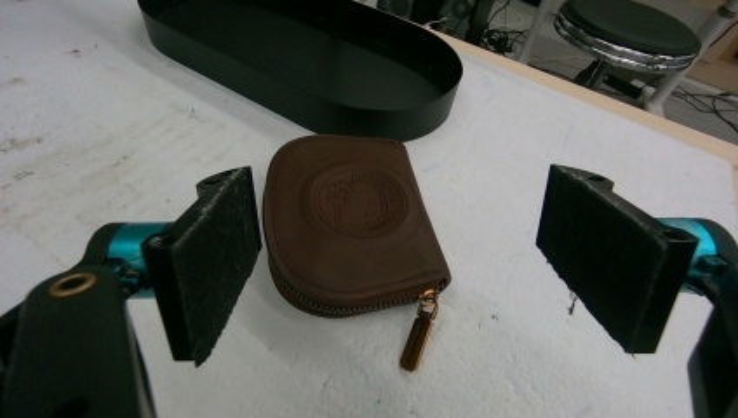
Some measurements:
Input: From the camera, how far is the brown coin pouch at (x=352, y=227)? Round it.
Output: ~7in
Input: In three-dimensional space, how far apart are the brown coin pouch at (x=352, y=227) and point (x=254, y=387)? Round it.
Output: ~3in
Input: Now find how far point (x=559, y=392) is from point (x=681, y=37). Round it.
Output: ~41in
